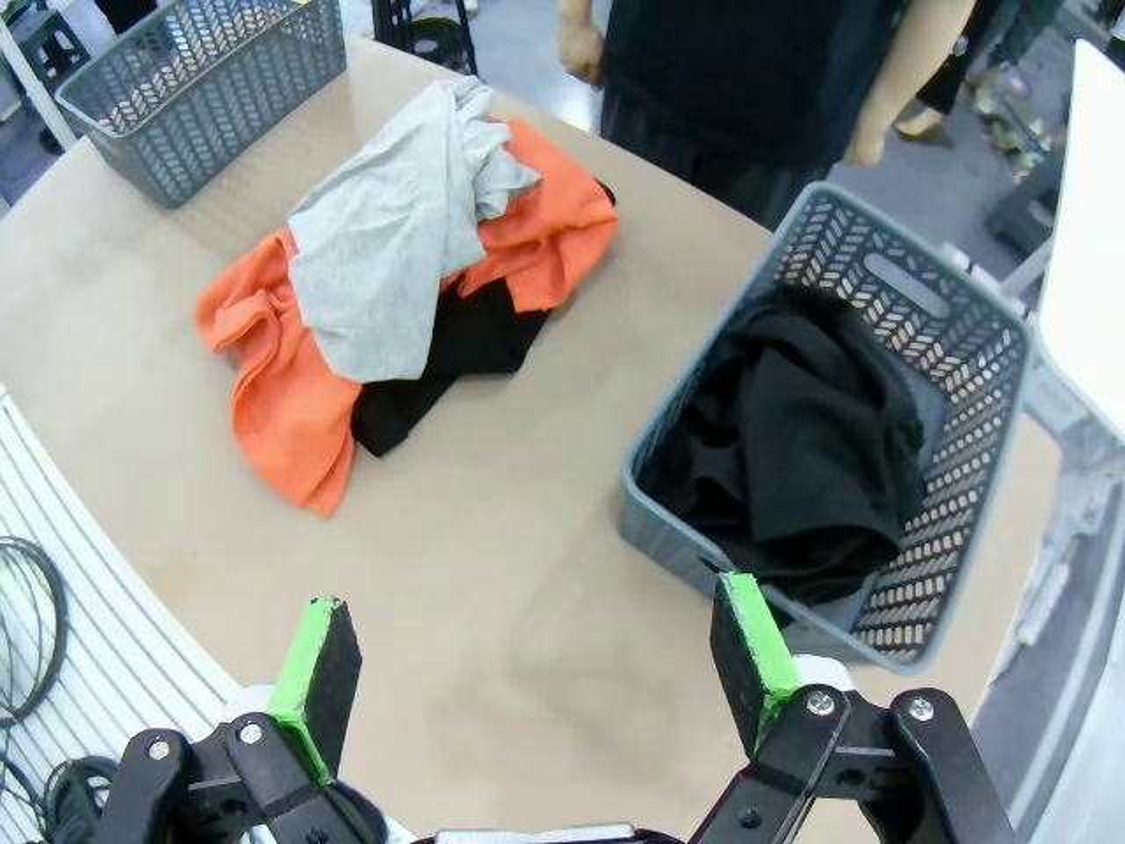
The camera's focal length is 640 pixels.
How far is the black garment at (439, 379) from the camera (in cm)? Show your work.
True size ≈ 16.2 cm
Opposite edges: (374, 455), (511, 296)
Size in the image = √((511 - 374)² + (455 - 296)²) = 210 px
Distance = focal length × true size / size in the image = 640 × 16.2 / 210 = 49.4 cm
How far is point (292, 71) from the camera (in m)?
0.581
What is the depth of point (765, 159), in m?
0.693
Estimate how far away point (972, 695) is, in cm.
42.1
